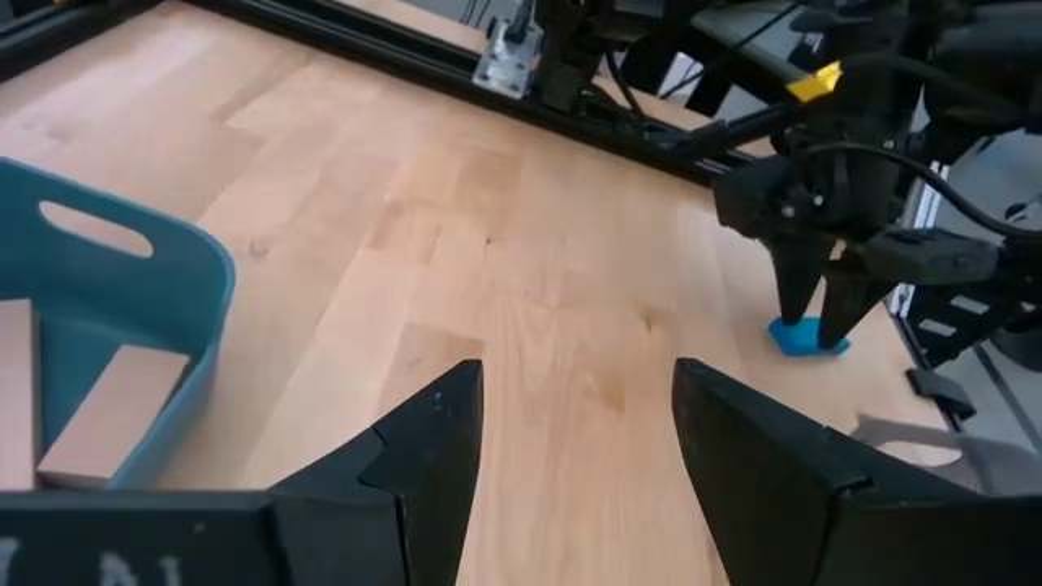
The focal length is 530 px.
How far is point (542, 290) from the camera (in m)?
0.374
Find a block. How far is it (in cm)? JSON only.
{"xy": [124, 401], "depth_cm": 22.4}
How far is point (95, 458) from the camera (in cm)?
20.6
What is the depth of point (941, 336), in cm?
64.5
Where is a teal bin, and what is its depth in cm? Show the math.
Position in the image: (114, 298)
Endpoints: (44, 448), (131, 203)
Size in the image = √((131 − 44)² + (448 − 203)²) = 260 px
Real size ≈ 10.9 cm
Depth = focal length × real size / size in the image = 530 × 10.9 / 260 = 22.2 cm
